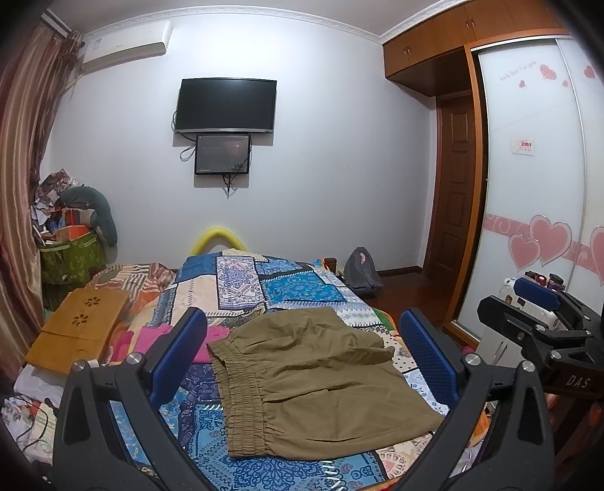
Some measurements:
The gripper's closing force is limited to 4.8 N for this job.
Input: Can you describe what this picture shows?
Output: A bedroom seen past black gripper arms with blue pads, with an olive-brown garment laid out on a patterned patchwork bed cover and screens mounted on the far wall.
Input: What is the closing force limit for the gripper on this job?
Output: The closing force limit is 4.8 N.
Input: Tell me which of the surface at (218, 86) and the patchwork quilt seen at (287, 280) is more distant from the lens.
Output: The surface at (218, 86).
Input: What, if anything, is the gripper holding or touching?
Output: The gripper does not appear to be holding anything.
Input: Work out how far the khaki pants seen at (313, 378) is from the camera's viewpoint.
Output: 14.5 inches.
